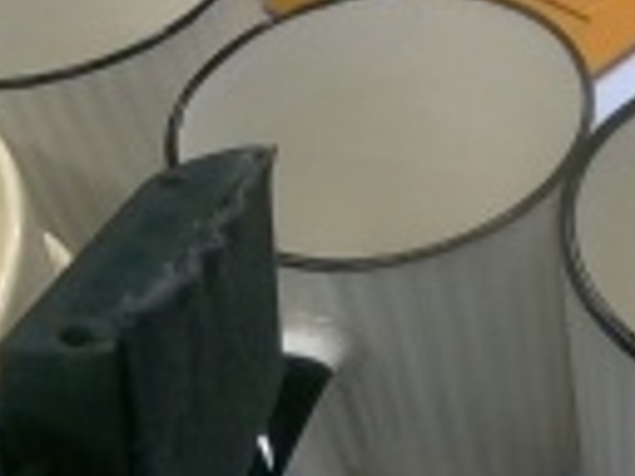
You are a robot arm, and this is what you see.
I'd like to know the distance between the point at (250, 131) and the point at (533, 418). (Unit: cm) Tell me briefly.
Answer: Somewhere around 8.9 centimeters.
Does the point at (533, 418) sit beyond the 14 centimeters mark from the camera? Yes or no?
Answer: Yes
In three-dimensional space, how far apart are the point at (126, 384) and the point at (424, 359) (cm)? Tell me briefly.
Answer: approx 13.6 centimeters
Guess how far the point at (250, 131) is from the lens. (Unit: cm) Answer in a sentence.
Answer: It's about 24.8 centimeters away.
